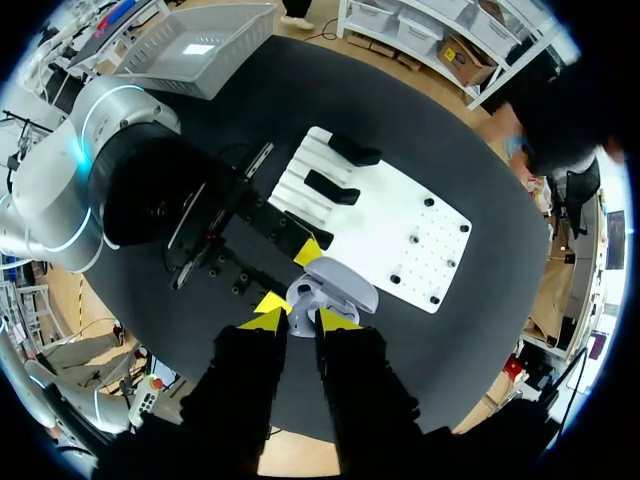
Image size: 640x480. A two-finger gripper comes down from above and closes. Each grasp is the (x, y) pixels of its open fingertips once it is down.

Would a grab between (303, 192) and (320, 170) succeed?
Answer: Yes

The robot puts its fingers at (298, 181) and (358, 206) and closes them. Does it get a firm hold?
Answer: Yes

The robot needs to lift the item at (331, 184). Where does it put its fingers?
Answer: [[322, 205], [337, 177]]

